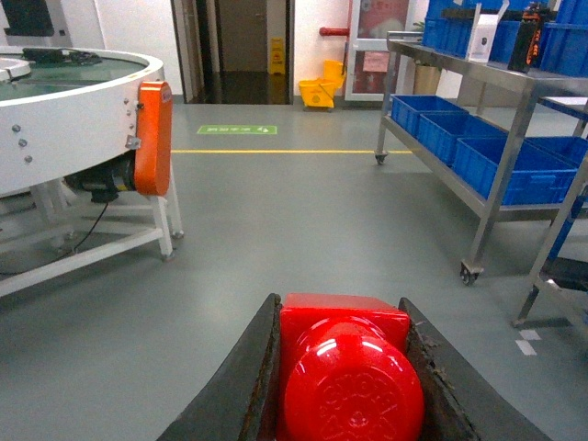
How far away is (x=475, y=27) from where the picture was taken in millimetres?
1704

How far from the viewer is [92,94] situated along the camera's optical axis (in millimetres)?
1192

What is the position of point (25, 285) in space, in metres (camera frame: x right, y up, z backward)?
(-1.061, -0.216, -1.424)

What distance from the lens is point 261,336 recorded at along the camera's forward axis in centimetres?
7.9

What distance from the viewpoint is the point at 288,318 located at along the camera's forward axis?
3.41 inches

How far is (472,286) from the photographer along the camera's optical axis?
170.9 centimetres

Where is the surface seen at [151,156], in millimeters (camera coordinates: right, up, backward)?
(-569, 279, -1411)

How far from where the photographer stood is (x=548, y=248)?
129.0 centimetres

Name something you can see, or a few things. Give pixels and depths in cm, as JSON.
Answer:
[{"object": "shelf", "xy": [516, 81], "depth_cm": 131.6}, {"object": "red block", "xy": [349, 368], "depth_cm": 7.0}]

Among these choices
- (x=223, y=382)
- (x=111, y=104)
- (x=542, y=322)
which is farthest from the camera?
(x=542, y=322)

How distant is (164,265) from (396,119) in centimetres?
182.9

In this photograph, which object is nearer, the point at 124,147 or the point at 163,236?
the point at 124,147

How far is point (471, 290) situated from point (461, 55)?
48.12 inches

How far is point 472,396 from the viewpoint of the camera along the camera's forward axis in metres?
0.066

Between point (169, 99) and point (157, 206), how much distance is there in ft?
1.563

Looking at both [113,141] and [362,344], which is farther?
[113,141]

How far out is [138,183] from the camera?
4.648 ft

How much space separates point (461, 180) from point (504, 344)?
76.3cm
